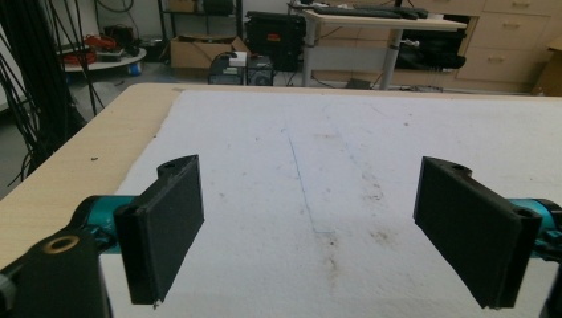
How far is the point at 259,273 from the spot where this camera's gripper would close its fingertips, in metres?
0.074

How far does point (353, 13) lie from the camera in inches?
55.99

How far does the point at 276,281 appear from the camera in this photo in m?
0.154

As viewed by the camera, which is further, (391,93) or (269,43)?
(269,43)

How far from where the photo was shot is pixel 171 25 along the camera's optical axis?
2.875 meters

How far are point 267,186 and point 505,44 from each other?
3175 mm

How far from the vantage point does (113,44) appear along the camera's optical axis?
230.6 centimetres

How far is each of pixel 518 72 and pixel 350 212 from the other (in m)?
3.338

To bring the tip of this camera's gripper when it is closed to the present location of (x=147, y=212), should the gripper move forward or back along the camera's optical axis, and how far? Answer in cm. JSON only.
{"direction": "back", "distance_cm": 4.7}

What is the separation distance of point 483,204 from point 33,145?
110.5cm

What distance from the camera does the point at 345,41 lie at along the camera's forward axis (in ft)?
8.139

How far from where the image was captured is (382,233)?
0.188 metres

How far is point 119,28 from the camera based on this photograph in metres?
2.575

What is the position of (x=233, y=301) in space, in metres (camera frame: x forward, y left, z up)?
(0.143, 0.024, -0.071)

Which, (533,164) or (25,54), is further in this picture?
(25,54)

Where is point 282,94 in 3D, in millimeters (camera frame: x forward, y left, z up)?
(398, -2, 88)

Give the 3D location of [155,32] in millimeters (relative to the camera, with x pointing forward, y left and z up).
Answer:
(2848, 1250, 1259)

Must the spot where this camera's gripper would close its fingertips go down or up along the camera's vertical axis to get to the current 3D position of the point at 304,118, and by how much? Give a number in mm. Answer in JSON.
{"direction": "up", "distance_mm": 54}

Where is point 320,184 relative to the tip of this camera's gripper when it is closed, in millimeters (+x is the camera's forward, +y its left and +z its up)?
(115, -21, -13)

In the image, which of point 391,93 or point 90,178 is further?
point 391,93

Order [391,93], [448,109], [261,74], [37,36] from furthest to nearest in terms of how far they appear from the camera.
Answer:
1. [261,74]
2. [37,36]
3. [391,93]
4. [448,109]

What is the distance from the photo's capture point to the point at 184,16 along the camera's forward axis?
286.2 centimetres

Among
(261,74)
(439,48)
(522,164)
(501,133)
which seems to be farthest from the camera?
(439,48)

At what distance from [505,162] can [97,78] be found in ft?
8.962

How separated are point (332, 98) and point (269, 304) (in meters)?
0.306

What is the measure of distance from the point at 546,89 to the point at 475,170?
312.7cm

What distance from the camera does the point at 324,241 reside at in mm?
179
